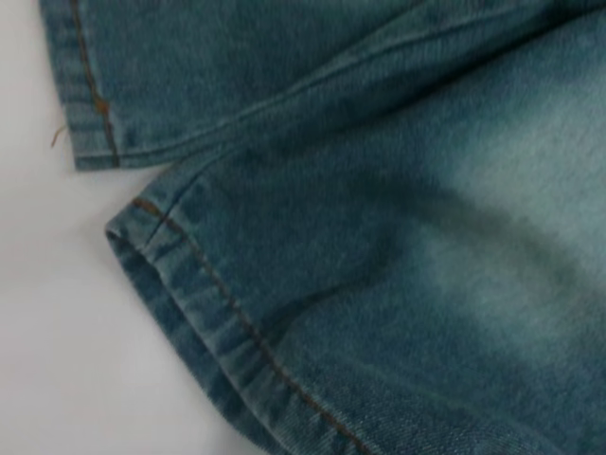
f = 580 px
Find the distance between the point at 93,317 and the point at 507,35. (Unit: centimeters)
18.2 cm
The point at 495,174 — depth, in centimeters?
21.1 cm
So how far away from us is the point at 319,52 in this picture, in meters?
0.225 m
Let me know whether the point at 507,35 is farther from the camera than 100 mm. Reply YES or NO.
YES
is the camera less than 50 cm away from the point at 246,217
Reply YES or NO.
YES
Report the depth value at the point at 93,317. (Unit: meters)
0.219 m
